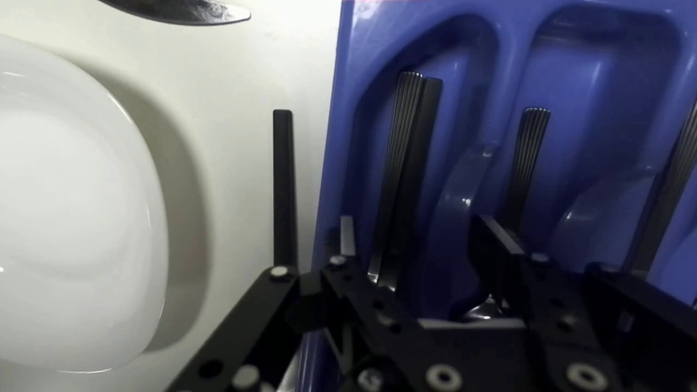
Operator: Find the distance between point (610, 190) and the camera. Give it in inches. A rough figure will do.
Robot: About 7 in.
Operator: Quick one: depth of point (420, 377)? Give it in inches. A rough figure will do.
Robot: About 3 in.
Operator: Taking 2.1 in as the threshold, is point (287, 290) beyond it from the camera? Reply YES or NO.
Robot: YES.
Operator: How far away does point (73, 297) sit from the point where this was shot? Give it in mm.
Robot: About 270 mm.
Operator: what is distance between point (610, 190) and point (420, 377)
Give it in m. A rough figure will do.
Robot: About 0.17 m.
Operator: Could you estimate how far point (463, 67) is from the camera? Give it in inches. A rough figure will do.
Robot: About 7 in.
